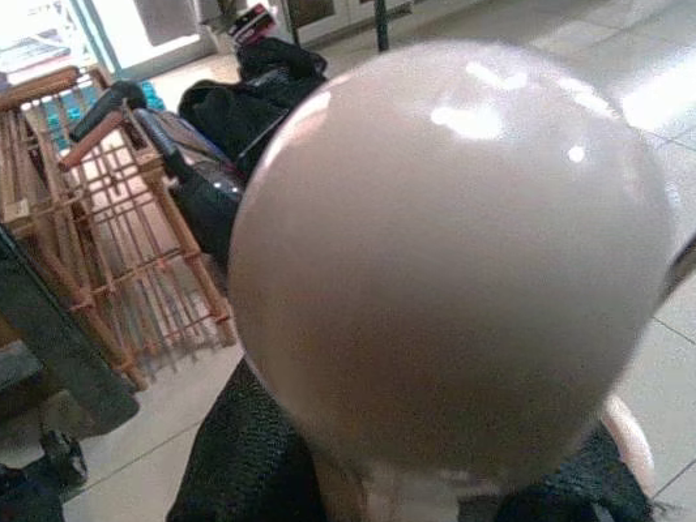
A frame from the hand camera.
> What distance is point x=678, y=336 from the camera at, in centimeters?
About 96.3 centimeters from the camera.
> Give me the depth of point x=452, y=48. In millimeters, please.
I'd say 65 millimeters.
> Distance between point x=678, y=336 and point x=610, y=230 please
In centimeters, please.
Looks like 107.7 centimeters.
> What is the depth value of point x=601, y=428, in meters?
The camera is 0.096 meters from point x=601, y=428.
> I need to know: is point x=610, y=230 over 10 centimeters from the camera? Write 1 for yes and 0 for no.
0
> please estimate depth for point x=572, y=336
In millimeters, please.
I'd say 56 millimeters.
